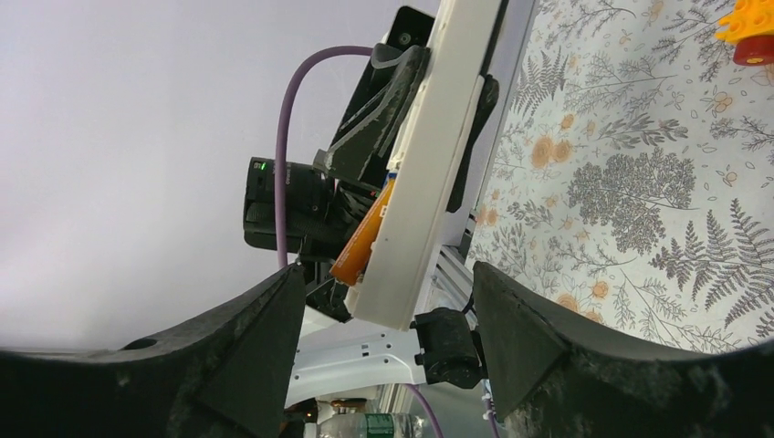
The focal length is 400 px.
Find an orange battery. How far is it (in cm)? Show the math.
Pixel: (363, 239)
Endpoints: (341, 283), (394, 177)
Size in pixels = √((394 − 341)² + (283 − 177)²) = 119 px
Real size ≈ 4.4 cm
Distance = focal length × real size ÷ size in pixels = 400 × 4.4 ÷ 119 = 14.8 cm
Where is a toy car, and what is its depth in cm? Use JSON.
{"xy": [748, 27], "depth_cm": 29.4}
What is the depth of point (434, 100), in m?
0.146
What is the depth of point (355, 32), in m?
0.644
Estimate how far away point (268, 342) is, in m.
0.105
